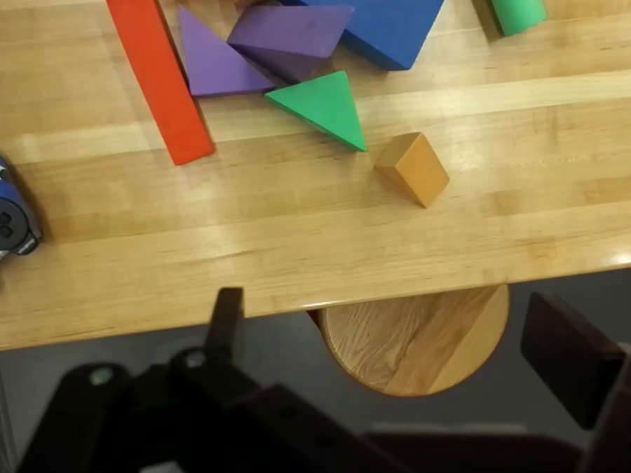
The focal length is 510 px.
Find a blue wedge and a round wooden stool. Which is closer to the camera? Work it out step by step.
Blue wedge: at (393, 29), depth ~ 44.0 cm
Round wooden stool: at (414, 343), depth ~ 89.0 cm
Compare the depths: 44.0 < 89.0
Closer to the camera: blue wedge
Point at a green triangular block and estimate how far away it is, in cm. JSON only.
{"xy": [327, 108], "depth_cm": 45.3}
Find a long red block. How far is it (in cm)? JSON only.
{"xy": [162, 84], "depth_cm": 43.6}
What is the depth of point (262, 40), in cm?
41.0
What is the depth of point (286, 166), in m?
0.495
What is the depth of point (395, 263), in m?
0.531
